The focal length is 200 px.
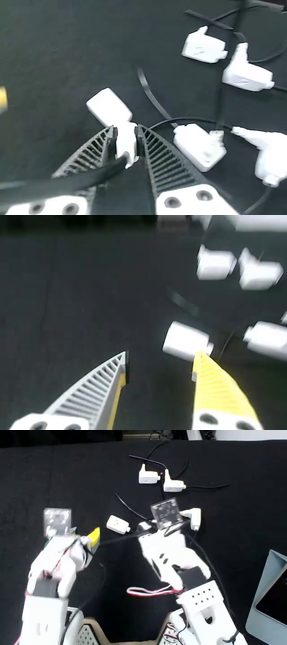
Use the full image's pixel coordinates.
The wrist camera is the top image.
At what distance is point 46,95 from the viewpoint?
257mm

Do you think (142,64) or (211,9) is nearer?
(142,64)

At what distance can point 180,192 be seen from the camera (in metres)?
0.081

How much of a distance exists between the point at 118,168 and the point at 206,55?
22.5cm

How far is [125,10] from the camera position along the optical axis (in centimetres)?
32.8

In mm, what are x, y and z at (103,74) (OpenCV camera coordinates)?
(-62, -45, 274)

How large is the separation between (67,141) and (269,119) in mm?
242

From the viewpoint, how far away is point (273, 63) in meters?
0.286

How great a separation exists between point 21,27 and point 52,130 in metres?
0.179

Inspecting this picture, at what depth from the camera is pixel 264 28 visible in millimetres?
314

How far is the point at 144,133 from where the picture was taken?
0.417 ft

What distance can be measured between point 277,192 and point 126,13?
1.038 ft

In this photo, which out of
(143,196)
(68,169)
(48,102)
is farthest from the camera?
(48,102)

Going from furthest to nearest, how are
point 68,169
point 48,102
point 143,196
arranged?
point 48,102
point 143,196
point 68,169

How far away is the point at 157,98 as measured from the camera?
0.258 m

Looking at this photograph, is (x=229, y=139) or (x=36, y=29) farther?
(x=36, y=29)

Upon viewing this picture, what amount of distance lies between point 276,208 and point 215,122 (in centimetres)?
10.6

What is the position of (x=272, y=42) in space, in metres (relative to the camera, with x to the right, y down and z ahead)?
(0.185, -0.097, 0.302)

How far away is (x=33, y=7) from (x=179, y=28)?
23.4 centimetres

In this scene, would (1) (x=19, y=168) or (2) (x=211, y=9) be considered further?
(2) (x=211, y=9)

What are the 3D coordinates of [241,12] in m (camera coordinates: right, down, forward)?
(0.150, -0.154, 0.328)

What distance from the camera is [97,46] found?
29.5 cm

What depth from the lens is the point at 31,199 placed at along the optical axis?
2.66 inches
